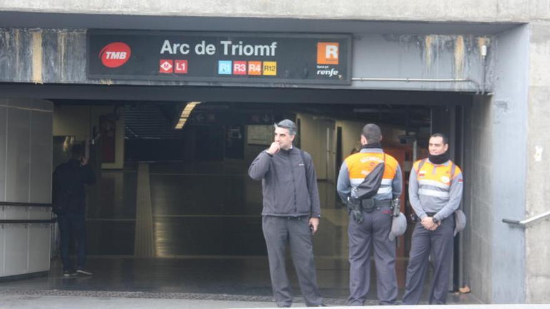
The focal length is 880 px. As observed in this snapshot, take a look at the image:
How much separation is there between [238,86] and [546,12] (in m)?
3.00

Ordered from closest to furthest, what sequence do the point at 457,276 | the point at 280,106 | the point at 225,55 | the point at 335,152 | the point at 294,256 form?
the point at 294,256
the point at 225,55
the point at 457,276
the point at 280,106
the point at 335,152

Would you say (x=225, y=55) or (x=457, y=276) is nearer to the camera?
(x=225, y=55)

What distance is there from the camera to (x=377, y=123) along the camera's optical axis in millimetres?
20016

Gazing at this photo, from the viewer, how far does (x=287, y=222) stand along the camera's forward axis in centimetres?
731

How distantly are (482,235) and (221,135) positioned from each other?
3432cm

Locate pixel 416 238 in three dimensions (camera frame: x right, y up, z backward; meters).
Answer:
(1.27, -0.76, -7.92)

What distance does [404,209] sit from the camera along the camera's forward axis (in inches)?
671

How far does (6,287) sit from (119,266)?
9.50ft

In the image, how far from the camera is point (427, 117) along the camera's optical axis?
14414mm

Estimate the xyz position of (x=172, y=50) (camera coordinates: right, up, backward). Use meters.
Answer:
(-1.01, 1.03, -8.69)

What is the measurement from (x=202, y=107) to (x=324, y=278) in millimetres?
17848

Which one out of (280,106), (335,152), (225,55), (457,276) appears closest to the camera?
(225,55)

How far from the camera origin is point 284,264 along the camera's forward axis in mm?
7371

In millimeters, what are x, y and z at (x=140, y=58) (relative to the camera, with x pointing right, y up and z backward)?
(-1326, 948, -8688)

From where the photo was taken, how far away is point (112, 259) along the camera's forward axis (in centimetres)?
1366

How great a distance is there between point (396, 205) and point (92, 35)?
345cm

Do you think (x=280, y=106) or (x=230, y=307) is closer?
(x=230, y=307)

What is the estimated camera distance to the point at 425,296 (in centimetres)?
979

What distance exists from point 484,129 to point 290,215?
2.86 m

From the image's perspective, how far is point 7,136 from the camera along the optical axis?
34.0 ft

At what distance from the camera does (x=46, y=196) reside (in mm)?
11781

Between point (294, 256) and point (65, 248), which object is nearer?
point (294, 256)
